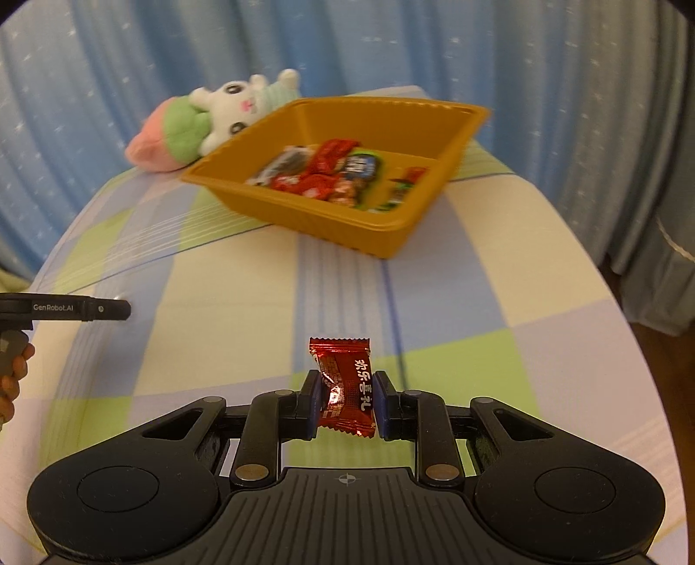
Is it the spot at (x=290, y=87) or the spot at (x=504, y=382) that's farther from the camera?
The spot at (x=290, y=87).

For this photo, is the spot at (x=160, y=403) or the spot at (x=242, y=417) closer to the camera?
The spot at (x=242, y=417).

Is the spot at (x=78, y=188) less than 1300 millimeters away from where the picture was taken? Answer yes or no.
Yes.

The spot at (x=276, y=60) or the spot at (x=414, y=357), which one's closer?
The spot at (x=414, y=357).

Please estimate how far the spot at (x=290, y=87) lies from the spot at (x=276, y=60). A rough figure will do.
Approx. 195 millimeters.

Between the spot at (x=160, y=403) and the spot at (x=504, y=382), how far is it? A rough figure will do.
Approx. 247 millimeters.

